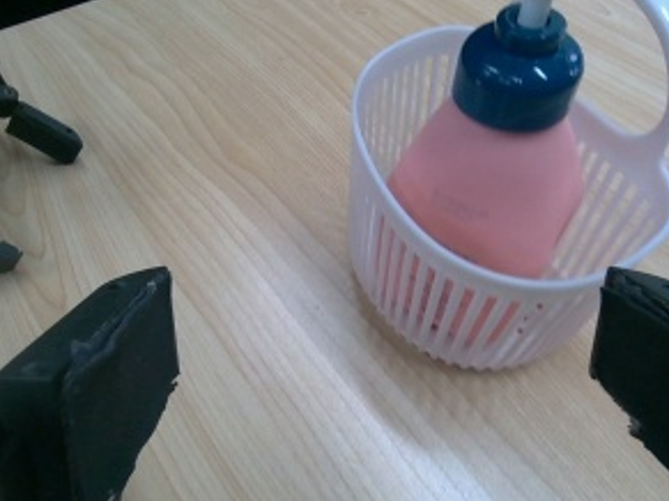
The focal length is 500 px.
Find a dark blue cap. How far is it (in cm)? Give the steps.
Position in the image: (518, 74)
Edges: (461, 57), (578, 80)
Span in the image = sqrt((578 - 461)**2 + (80 - 57)**2) = 119 px
Physical span ~ 3.5 cm
Depth = focal length * physical span / span in the image = 500 * 3.5 / 119 = 14.7 cm
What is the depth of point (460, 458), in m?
0.209
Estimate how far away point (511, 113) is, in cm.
15.2
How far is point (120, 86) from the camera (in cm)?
36.5
